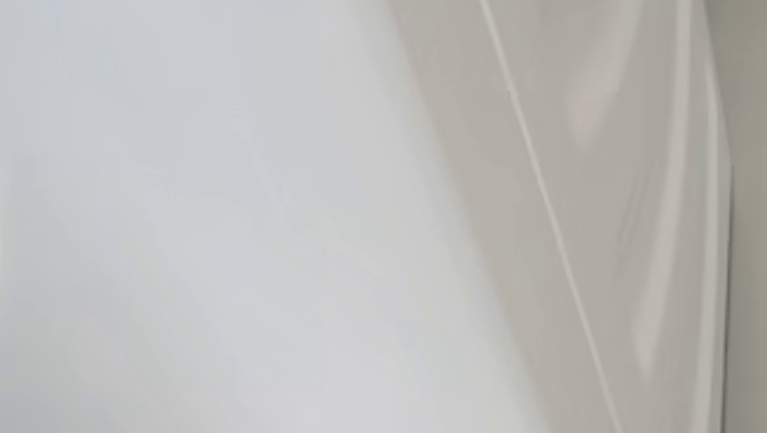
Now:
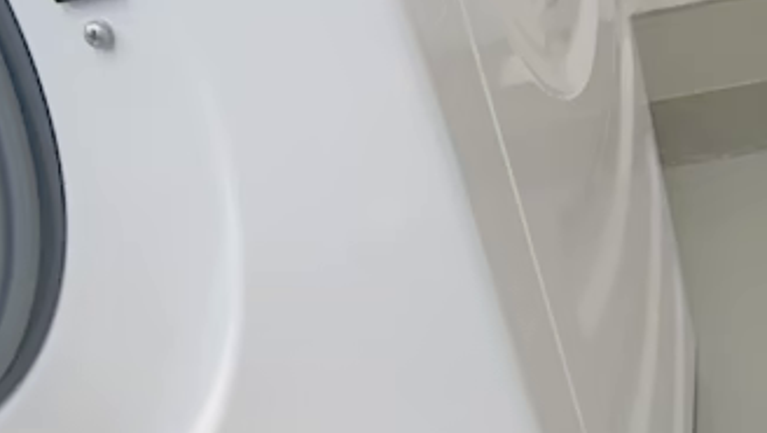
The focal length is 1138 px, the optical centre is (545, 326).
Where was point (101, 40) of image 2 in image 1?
out of view
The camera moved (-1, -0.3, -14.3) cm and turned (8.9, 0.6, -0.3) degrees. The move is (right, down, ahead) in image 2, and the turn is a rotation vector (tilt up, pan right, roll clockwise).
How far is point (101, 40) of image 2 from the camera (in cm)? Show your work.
Same point in image 1: out of view, so can't triangulate
Depth ~ 32.4 cm
